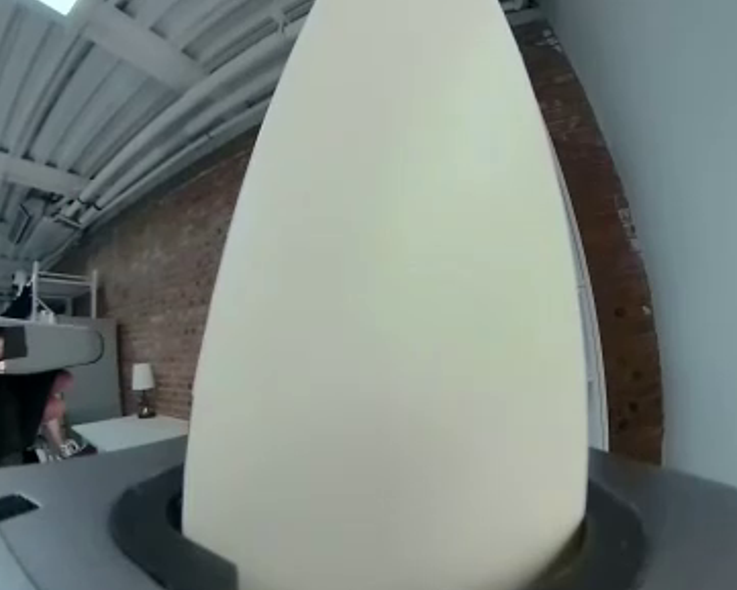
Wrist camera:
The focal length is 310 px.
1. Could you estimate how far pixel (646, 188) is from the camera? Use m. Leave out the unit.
0.81
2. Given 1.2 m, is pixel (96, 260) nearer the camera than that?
No.
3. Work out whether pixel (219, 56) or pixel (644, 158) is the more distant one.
pixel (219, 56)
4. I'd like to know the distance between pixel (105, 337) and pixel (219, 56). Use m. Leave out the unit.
2.37
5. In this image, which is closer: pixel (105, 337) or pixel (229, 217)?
pixel (229, 217)
